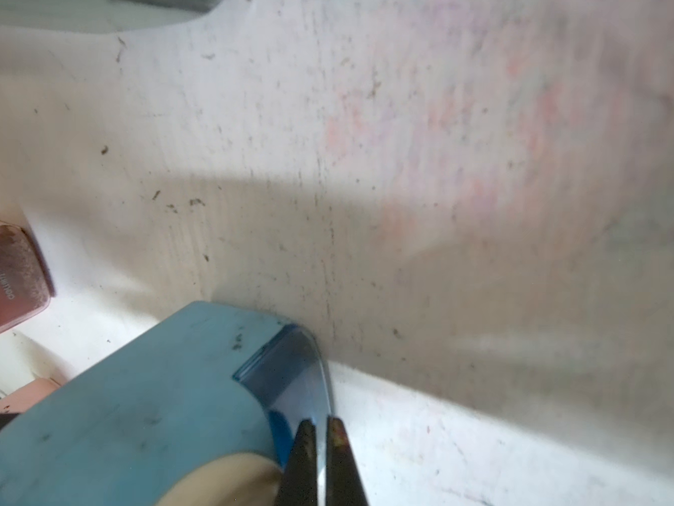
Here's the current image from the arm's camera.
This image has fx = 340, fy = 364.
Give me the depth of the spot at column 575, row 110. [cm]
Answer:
6.3 cm from the camera.
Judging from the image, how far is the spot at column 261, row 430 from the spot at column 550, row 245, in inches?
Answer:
My estimate is 2.9 in.
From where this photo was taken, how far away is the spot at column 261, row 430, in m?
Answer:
I'd say 0.080 m.
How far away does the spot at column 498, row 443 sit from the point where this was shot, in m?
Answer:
About 0.094 m from the camera.
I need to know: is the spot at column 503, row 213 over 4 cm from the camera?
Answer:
Yep.
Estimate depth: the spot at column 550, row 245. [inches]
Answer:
It's 2.8 in away.
